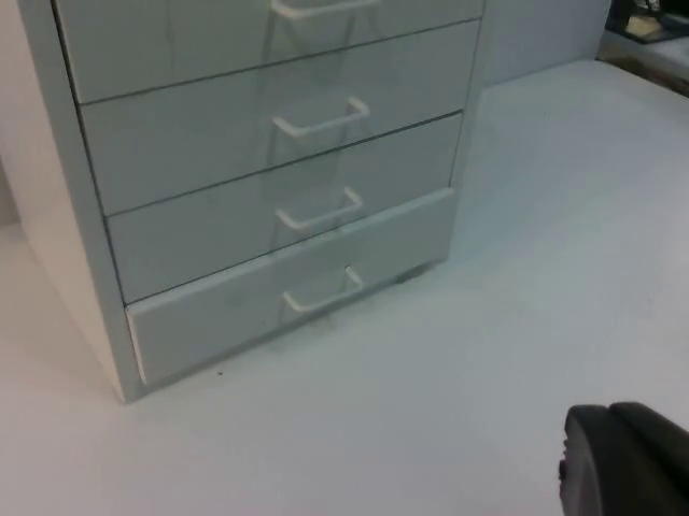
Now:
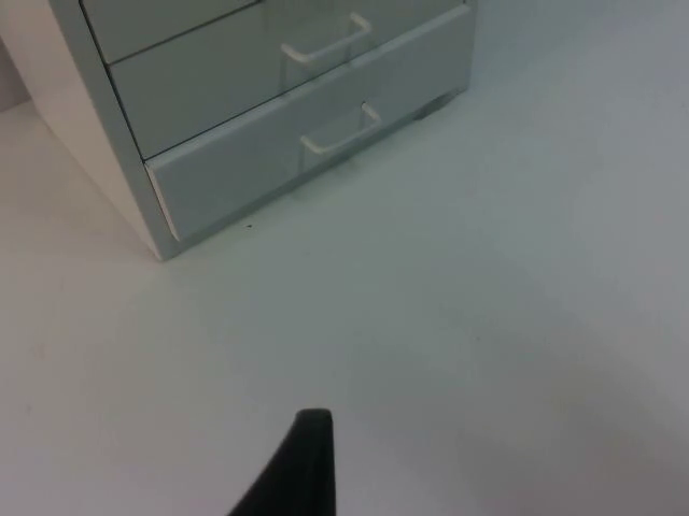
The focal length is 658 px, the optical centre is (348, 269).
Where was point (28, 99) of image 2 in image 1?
[17, 221]
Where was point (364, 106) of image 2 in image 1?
[348, 270]
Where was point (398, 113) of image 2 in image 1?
[380, 277]
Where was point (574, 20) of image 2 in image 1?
[549, 207]
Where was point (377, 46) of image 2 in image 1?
[365, 217]
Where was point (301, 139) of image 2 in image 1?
[284, 295]
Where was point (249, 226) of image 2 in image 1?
[219, 374]
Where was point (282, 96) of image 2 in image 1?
[270, 254]
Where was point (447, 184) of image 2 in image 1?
[421, 352]
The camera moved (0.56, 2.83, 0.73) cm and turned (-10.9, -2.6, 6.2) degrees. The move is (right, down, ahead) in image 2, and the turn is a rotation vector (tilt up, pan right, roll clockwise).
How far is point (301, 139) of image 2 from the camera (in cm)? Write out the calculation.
Match in image 1: (284, 295)
Lens distortion: small
With the camera's turn undone = (284, 295) rotated by (10.9, 2.6, -6.2) degrees = (310, 175)
Disparity in y = 175 - 139 = 36 px
Pixels from centre = 175 - 269 = -94 px
Depth = (focal length * move down - pixels from centre * move ahead) / disparity = (658 * 2.83 - (-94) * 0.73) / 36 = (1862.14 - (-68.62)) / 36 = 1930.76 / 36 = 53.6 cm
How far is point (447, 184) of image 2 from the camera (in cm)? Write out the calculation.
Match in image 1: (421, 352)
Lens distortion: small
With the camera's turn undone = (421, 352) rotated by (10.9, 2.6, -6.2) degrees = (453, 217)
Disparity in y = 217 - 184 = 33 px
Pixels from centre = 217 - 269 = -52 px
Depth = (focal length * move down - pixels from centre * move ahead) / disparity = (658 * 2.83 - (-52) * 0.73) / 33 = (1862.14 - (-37.96)) / 33 = 1900.1 / 33 = 57.6 cm
